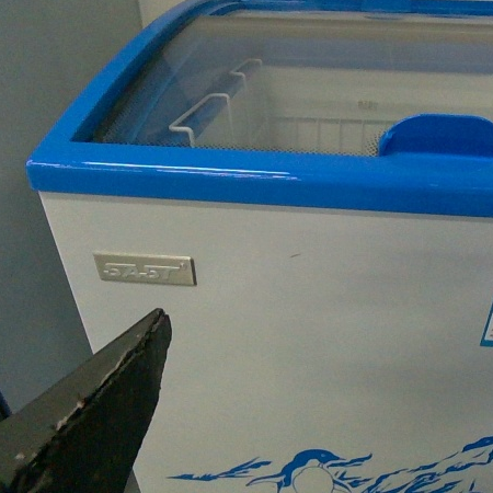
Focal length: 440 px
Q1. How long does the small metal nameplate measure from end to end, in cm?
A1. close to 6.9 cm

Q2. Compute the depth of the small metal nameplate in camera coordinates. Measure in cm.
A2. Somewhere near 29.5 cm.

